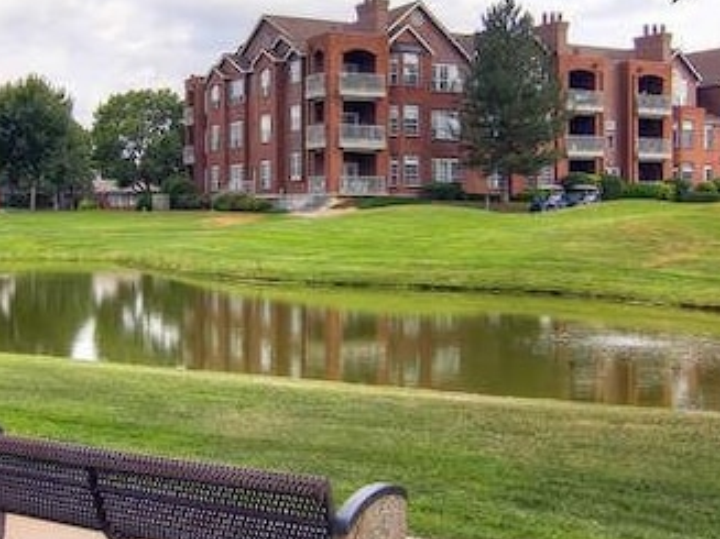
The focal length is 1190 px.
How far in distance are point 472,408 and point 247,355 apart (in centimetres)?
912

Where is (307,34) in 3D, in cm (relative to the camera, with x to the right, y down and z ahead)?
(-318, -1423, 7140)

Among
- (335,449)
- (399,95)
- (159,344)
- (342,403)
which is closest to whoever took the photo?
(335,449)

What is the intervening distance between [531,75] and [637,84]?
48.6 ft

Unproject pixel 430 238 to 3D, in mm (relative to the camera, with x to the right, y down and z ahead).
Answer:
(2687, -1202, 46322)

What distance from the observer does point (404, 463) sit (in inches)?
376

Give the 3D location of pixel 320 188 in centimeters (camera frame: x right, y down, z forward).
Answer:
(-222, -456, 6660)

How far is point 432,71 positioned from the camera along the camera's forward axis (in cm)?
7100

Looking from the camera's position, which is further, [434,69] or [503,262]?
[434,69]

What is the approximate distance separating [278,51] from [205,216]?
11603mm

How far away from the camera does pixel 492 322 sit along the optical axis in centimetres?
2717

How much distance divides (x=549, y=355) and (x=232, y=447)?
12610 mm

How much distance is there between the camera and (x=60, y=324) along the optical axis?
84.9ft

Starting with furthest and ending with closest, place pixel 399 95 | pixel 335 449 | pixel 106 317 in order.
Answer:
pixel 399 95 → pixel 106 317 → pixel 335 449

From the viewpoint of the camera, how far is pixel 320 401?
1338cm

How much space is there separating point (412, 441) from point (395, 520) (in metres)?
5.80

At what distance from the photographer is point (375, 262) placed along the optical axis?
130 ft

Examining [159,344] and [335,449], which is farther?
[159,344]

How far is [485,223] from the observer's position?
2044 inches

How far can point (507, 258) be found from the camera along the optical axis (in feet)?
127

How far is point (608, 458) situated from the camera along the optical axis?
33.6ft

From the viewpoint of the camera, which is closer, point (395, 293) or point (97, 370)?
point (97, 370)

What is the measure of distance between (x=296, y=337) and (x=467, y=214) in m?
33.1
